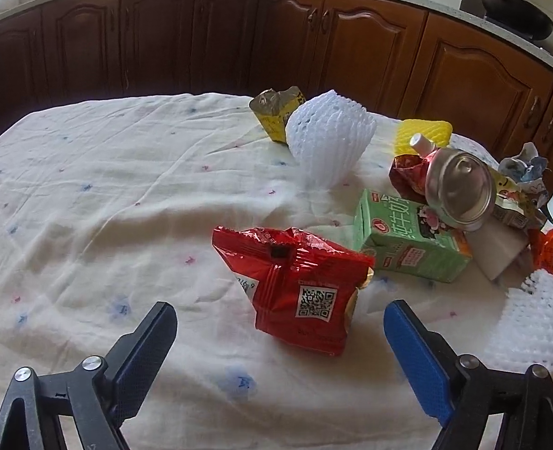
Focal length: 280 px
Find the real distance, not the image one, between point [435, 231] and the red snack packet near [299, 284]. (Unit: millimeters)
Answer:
126 mm.
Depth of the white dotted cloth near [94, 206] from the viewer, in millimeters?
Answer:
196 mm.
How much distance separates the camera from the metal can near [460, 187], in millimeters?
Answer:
166 mm.
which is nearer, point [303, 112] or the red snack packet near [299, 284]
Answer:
The red snack packet near [299, 284].
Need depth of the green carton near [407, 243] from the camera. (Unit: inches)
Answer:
6.9 in.
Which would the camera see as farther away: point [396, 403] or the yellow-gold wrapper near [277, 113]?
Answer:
The yellow-gold wrapper near [277, 113].
